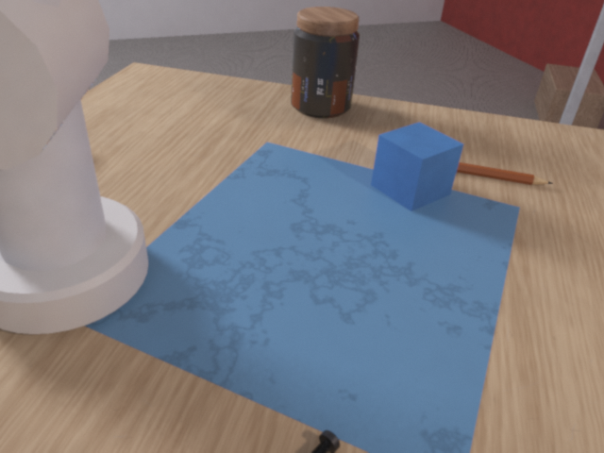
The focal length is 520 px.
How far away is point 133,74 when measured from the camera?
699 millimetres

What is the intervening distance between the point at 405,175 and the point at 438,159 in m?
0.030

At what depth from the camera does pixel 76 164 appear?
0.305 metres

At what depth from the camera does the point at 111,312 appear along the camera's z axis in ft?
1.137

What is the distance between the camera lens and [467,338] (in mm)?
348

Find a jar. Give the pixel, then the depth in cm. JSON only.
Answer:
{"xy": [324, 61], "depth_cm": 57.0}

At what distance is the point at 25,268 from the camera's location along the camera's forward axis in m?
0.323

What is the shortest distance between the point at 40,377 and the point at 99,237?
94 millimetres

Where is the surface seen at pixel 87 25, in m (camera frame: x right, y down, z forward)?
(-0.120, -0.112, 0.288)

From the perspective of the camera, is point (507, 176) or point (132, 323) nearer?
point (132, 323)

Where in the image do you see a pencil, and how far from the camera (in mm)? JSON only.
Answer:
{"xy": [500, 174], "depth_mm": 515}

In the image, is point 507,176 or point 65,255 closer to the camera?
point 65,255

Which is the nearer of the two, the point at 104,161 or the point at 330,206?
the point at 330,206

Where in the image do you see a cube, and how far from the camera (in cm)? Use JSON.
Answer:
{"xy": [415, 165], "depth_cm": 44.4}

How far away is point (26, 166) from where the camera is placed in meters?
0.284

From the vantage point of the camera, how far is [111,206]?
0.386 meters

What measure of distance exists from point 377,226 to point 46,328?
0.864 feet

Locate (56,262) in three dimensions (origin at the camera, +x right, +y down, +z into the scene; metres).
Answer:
(-0.155, 0.023, 0.325)

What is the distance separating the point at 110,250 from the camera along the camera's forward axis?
345 mm

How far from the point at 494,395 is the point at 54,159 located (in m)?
0.290
